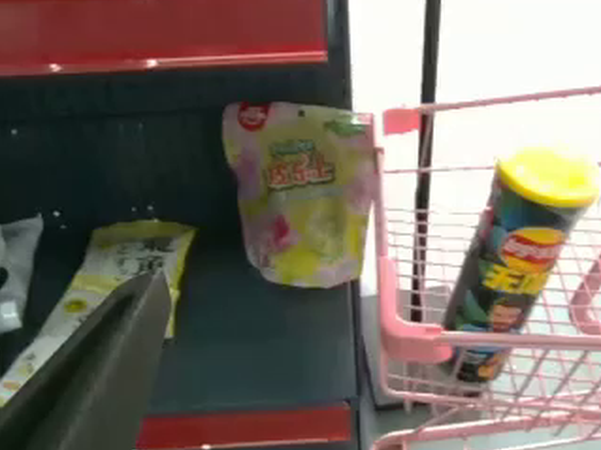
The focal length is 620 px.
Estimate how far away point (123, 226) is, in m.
0.790
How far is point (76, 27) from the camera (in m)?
0.320
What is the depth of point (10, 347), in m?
0.681
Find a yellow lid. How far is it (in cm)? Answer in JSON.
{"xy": [549, 176], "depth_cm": 38.9}
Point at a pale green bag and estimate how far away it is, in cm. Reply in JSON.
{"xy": [302, 189], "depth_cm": 67.4}
